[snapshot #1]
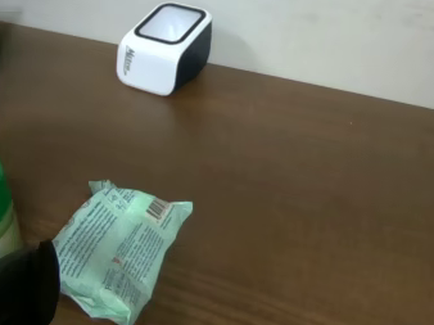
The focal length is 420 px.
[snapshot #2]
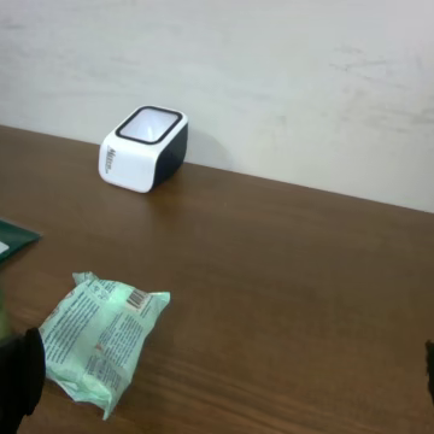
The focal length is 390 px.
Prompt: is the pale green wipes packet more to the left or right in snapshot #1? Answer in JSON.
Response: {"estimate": "left"}

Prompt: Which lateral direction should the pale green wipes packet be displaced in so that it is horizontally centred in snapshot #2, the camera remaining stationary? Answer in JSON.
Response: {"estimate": "right"}

